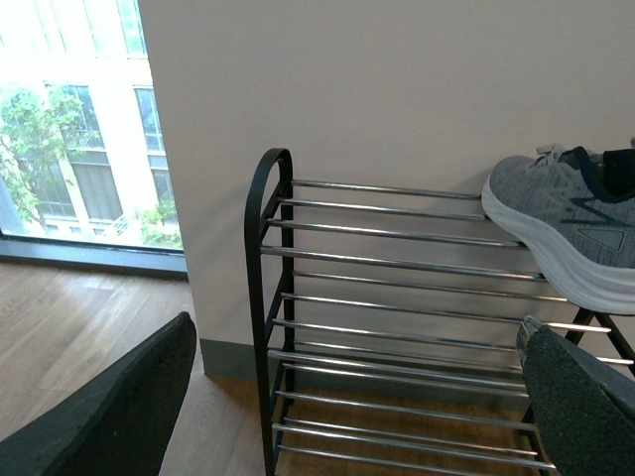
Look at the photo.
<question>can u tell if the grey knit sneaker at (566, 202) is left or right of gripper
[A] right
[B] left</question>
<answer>A</answer>
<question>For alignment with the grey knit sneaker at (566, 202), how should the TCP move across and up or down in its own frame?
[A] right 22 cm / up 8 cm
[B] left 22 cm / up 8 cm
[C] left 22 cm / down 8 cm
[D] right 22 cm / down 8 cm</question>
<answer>D</answer>
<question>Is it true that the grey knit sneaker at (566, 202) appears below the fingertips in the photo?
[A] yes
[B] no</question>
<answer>B</answer>
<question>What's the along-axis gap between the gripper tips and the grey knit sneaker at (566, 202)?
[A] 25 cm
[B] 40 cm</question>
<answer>A</answer>
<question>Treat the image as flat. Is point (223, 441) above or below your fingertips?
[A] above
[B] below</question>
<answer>B</answer>
